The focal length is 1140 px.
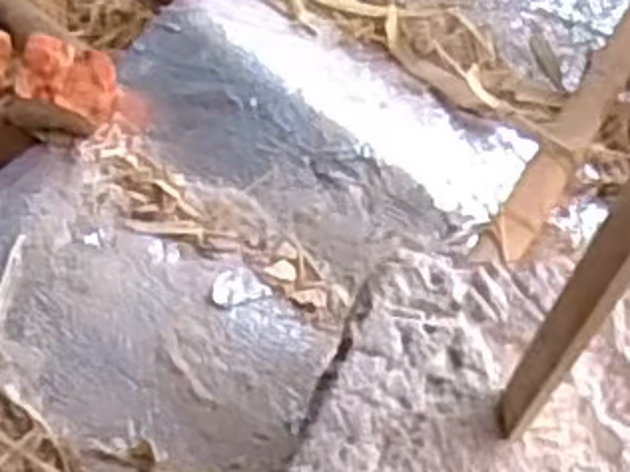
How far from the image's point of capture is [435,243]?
68.1cm

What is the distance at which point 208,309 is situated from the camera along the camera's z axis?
671mm

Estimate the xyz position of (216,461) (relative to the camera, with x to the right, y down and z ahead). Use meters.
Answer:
(-0.053, 0.121, 0.621)

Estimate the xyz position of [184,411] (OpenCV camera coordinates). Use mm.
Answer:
(-72, 97, 638)

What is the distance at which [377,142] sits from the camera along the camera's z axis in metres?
0.731

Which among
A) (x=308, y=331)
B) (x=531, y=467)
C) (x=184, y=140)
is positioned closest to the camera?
(x=531, y=467)

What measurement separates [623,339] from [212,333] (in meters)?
0.239

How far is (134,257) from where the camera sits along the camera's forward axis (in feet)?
2.277

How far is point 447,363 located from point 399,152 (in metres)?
0.227

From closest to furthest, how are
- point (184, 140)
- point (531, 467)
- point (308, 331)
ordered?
point (531, 467)
point (308, 331)
point (184, 140)

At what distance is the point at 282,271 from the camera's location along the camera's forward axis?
2.241ft

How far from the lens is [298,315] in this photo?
66.4 centimetres

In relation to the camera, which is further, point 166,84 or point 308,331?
point 166,84

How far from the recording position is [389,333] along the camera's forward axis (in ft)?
1.750

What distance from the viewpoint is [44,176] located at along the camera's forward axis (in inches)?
28.88

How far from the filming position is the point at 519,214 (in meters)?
0.682

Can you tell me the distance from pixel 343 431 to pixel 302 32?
0.364 m

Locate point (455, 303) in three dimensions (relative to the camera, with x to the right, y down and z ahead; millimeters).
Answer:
(67, 32, 542)

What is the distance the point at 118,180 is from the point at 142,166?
0.018 metres

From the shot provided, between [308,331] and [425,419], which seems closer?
[425,419]

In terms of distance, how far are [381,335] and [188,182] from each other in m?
0.236

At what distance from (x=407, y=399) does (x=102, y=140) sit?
32.3 centimetres

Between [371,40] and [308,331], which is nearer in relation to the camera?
[308,331]
